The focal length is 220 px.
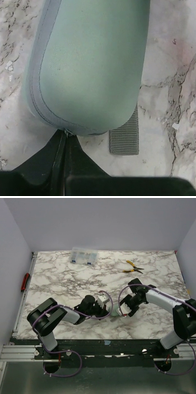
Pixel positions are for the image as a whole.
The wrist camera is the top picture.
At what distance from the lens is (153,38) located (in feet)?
0.695

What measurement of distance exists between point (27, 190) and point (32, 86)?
77mm

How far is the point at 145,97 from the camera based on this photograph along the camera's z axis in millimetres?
192

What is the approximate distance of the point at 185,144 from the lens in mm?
197

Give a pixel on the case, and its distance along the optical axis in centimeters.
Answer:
(89, 59), 11.4 centimeters

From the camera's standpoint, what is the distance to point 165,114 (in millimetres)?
197

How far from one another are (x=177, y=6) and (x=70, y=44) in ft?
0.554

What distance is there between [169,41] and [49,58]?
0.149 meters

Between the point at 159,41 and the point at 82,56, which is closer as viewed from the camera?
the point at 82,56

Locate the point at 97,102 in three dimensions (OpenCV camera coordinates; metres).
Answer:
(0.000, 0.002, 0.117)

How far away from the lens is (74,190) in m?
0.032

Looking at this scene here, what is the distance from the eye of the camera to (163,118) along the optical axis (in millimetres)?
195

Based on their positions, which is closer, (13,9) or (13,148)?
(13,148)

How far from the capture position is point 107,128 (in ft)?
0.410

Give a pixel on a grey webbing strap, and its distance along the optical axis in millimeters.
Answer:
(124, 136), 174 millimeters

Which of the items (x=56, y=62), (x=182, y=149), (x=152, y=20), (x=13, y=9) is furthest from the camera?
(x=152, y=20)

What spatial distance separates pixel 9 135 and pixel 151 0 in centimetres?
18.4

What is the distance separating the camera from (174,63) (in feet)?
0.705

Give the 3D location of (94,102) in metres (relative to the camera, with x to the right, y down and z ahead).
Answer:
(-0.002, 0.003, 0.116)
